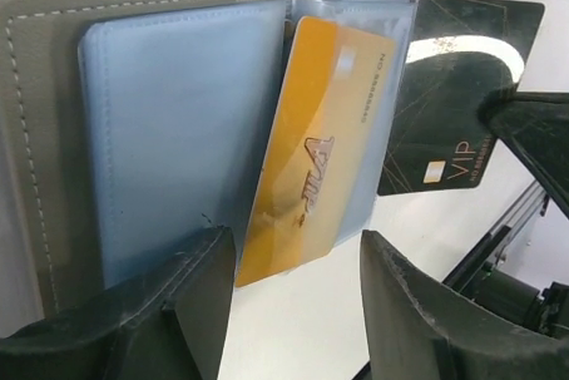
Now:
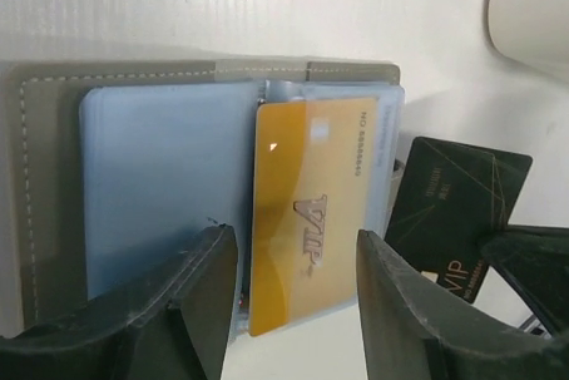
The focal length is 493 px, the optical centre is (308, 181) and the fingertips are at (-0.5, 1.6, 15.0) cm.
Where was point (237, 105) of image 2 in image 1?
[260, 30]
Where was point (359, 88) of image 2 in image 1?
[380, 6]
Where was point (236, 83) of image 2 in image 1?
[259, 3]
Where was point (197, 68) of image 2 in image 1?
out of view
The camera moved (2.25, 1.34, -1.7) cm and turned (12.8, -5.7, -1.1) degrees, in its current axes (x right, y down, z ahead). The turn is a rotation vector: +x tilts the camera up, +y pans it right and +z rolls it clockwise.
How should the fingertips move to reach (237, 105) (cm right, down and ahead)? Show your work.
In image 1: (260, 30)
Lens distortion: small
Corrected for the turn = (260, 30) rotated by (-12.8, 5.7, 1.1) degrees = (312, 145)
Shift in x = 312 - 237 = 75 px
Pixels from centre = 312 - 308 = 4 px
Depth = (focal length × move right - pixels from centre × move ahead) / shift = (493 × 2.25 - 4 × (-1.7)) / 75 = (1109.25 - (-6.8)) / 75 = 1116.05 / 75 = 14.9 cm
Right of the camera = (x - centre x) × depth / focal length = (237 - 308) × 14.9 / 493 = -2.1 cm
Down from the camera = (y - centre y) × depth / focal length = (105 - 181) × 14.9 / 493 = -2.3 cm
From the fingertips = (right, down, depth) - fingertips = (-2.1, -2.3, 14.9) - (-0.5, 1.6, 15.0) = (-1.6, -3.9, -0.1) cm
Would the fingertips close on that exact spot? no
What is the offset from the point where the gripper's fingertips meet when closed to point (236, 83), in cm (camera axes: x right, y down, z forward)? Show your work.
In image 1: (259, 3)
Lens distortion: small
Corrected for the turn = (259, 3) rotated by (-12.8, 5.7, 1.1) degrees = (312, 120)
Shift in x = 312 - 236 = 76 px
Pixels from centre = 312 - 308 = 4 px
Depth = (focal length × move right - pixels from centre × move ahead) / shift = (493 × 2.25 - 4 × (-1.7)) / 76 = (1109.25 - (-6.8)) / 76 = 1116.05 / 76 = 14.7 cm
Right of the camera = (x - centre x) × depth / focal length = (236 - 308) × 14.7 / 493 = -2.1 cm
Down from the camera = (y - centre y) × depth / focal length = (83 - 181) × 14.7 / 493 = -2.9 cm
From the fingertips = (right, down, depth) - fingertips = (-2.1, -2.9, 14.7) - (-0.5, 1.6, 15.0) = (-1.6, -4.5, -0.3) cm
Would the fingertips close on that exact spot? no
